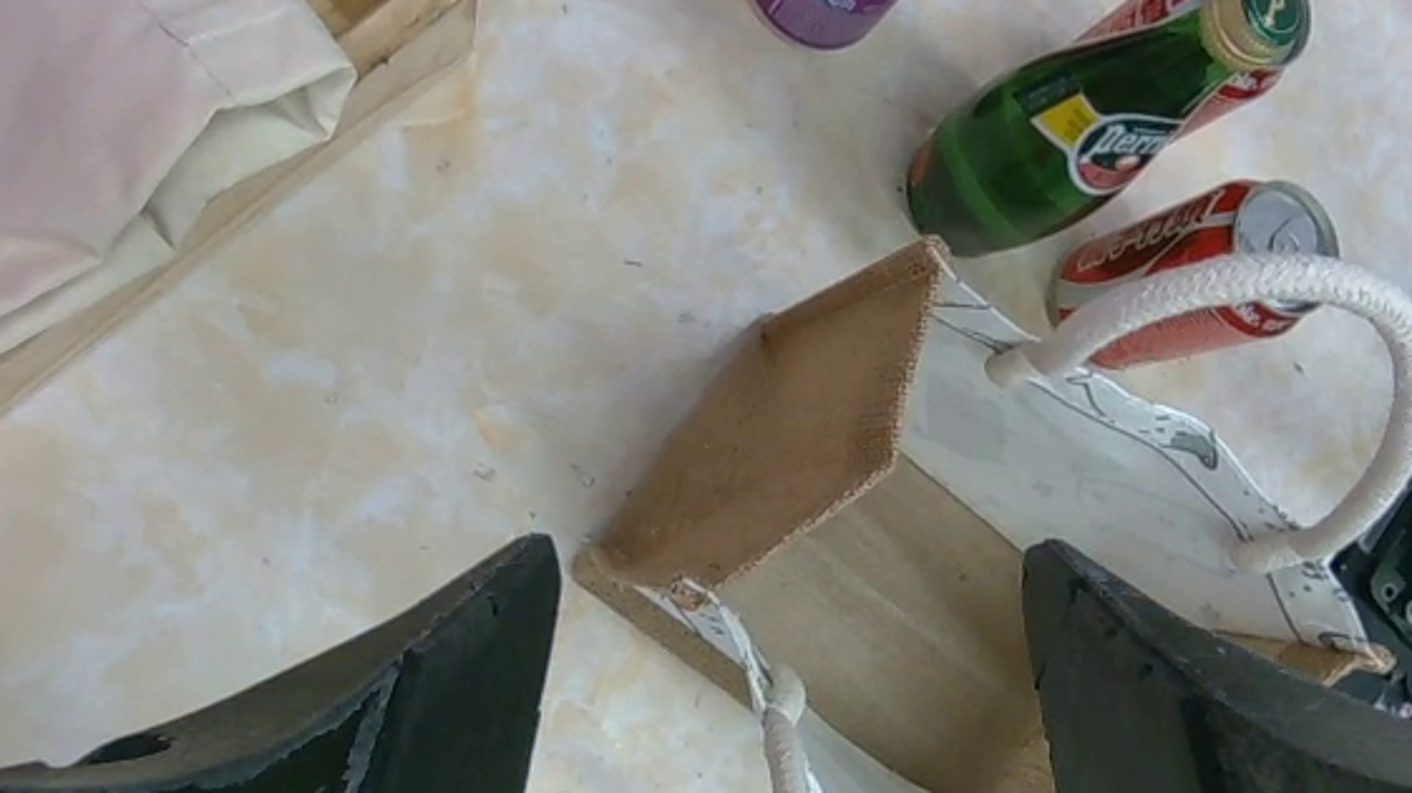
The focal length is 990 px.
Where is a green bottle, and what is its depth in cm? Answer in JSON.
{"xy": [1050, 142], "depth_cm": 36.0}
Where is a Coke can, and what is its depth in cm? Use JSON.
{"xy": [1239, 217], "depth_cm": 37.6}
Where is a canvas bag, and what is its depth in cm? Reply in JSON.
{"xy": [149, 66], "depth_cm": 26.5}
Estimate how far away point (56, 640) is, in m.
0.331
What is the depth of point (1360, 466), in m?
0.538
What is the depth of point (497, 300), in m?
0.390
